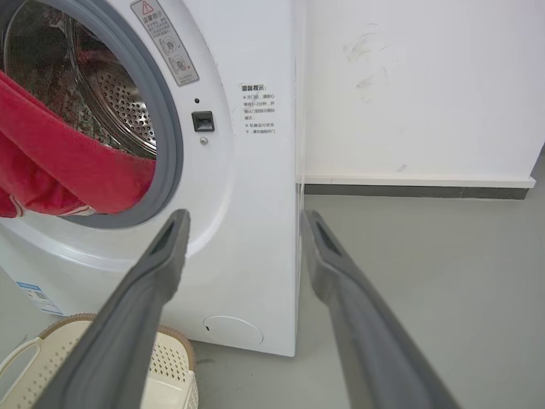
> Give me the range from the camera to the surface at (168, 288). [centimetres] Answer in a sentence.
The range from the camera to the surface at (168, 288) is 8.3 cm.
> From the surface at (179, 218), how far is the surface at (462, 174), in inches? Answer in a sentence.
The surface at (179, 218) and the surface at (462, 174) are 39.3 in apart.
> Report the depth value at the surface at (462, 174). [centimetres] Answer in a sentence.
The surface at (462, 174) sits 89.0 cm from the camera.
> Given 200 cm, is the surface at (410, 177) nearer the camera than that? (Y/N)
Y
